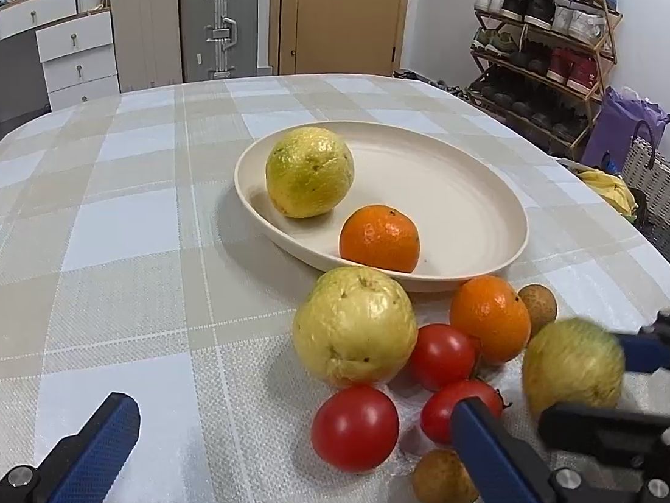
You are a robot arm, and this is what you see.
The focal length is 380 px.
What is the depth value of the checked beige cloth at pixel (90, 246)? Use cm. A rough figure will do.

24 cm.

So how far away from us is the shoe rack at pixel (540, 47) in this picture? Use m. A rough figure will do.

1.27 m.

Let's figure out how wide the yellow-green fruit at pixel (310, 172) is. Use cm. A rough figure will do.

6 cm.

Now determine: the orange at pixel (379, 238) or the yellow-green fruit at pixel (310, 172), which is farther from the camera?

The yellow-green fruit.

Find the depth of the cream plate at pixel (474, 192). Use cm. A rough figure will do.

29 cm.

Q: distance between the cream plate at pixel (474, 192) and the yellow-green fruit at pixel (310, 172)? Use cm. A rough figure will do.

16 cm.

